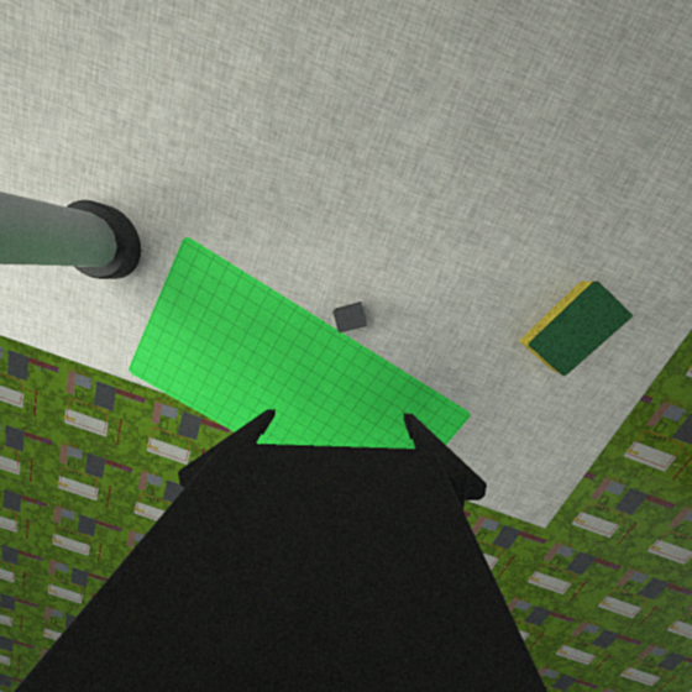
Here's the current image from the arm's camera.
(1) Find the distance between the block located at <350, 316> and the camera.
Solution: 306 mm
(2) Farther one, the spot at pixel <263, 22> or the spot at pixel <68, 455>?
Solution: The spot at pixel <68, 455>
(3) So how far away from us is the sponge located at <576, 326> in this picture?
Solution: 307 mm
